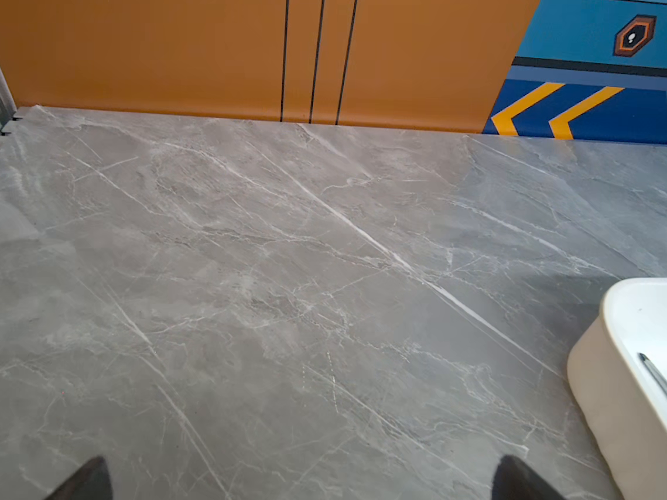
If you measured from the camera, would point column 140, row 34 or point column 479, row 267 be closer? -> point column 479, row 267
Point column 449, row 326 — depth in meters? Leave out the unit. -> 0.315
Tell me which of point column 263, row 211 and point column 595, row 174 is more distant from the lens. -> point column 595, row 174
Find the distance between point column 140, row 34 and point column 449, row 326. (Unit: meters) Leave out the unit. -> 0.429
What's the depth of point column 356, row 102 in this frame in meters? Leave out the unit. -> 0.511
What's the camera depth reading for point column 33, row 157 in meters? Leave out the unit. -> 0.374
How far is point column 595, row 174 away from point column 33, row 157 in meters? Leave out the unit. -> 0.635
